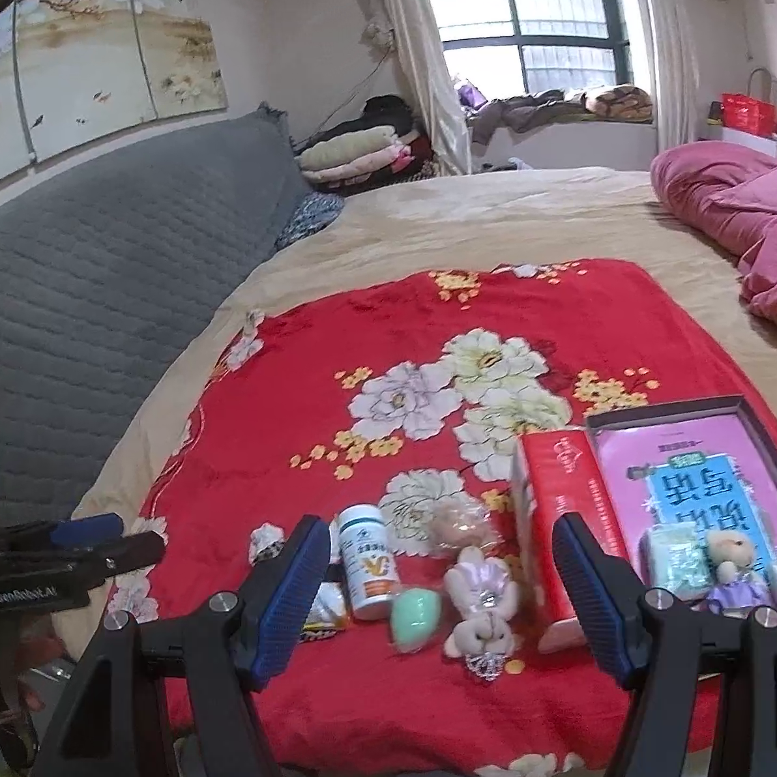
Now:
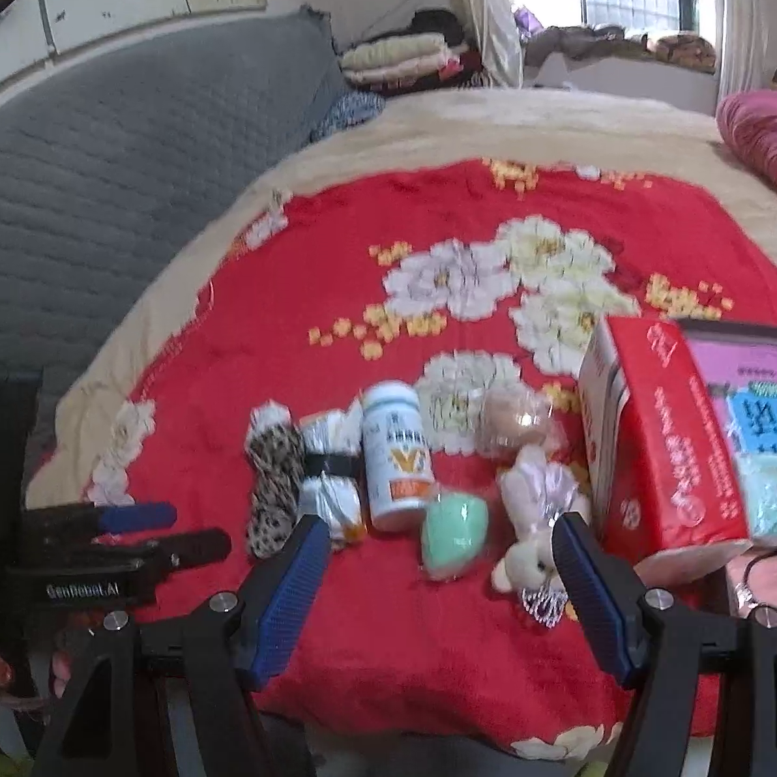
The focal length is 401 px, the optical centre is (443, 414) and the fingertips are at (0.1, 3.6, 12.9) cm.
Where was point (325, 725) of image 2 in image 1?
[330, 769]
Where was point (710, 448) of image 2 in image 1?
[605, 536]
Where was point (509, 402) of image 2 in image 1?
[449, 515]
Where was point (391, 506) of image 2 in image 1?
[366, 601]
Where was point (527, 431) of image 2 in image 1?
[465, 536]
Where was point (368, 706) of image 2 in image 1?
[360, 750]
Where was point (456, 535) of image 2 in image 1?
[415, 620]
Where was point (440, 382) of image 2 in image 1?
[399, 497]
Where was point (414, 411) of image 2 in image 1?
[379, 525]
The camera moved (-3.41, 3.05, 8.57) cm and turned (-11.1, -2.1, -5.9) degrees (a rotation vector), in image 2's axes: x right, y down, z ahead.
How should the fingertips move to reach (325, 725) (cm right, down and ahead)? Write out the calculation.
Match in image 1: (330, 769)
Lens distortion: too large to triangulate
Depth by eye ≈ 21.1 cm
Right of the camera ≈ -8.4 cm
Down from the camera ≈ 22.1 cm
From the fingertips = (right, down, depth) - fingertips = (-8.4, 22.1, 21.1) - (0.1, 3.6, 12.9) = (-8.5, 18.5, 8.2) cm
Between the fingers? no
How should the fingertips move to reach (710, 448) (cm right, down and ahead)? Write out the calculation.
Match in image 1: (605, 536)
Lens distortion: too large to triangulate
Depth by eye ≈ 19.8 cm
Right of the camera ≈ 15.8 cm
Down from the camera ≈ 2.0 cm
From the fingertips = (right, down, depth) - fingertips = (15.8, 2.0, 19.8) - (0.1, 3.6, 12.9) = (15.7, -1.6, 6.9) cm
Between the fingers? no
